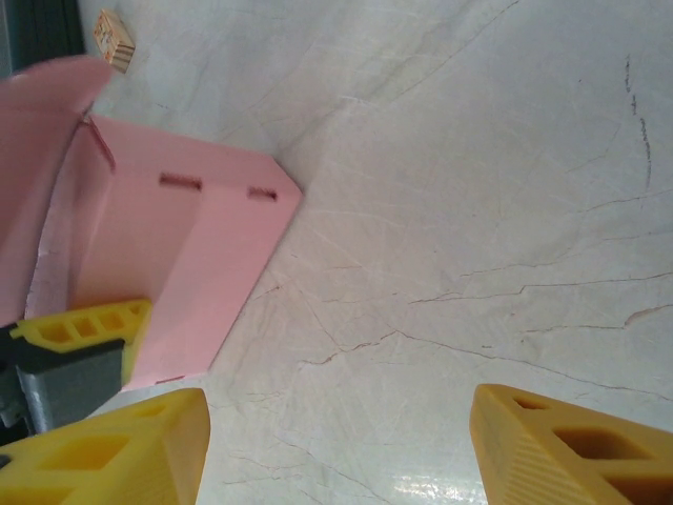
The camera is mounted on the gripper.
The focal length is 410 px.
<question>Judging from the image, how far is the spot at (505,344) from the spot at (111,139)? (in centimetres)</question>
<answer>Roughly 18.2 centimetres</answer>
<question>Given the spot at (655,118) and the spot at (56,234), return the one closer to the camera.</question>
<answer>The spot at (655,118)</answer>
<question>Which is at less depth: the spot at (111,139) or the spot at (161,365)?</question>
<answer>The spot at (111,139)</answer>
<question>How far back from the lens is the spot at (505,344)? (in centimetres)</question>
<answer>Roughly 16.4 centimetres</answer>
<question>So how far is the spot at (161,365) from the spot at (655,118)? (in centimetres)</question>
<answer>Roughly 26.8 centimetres</answer>
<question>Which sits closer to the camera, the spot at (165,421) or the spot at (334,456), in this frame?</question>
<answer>The spot at (165,421)</answer>
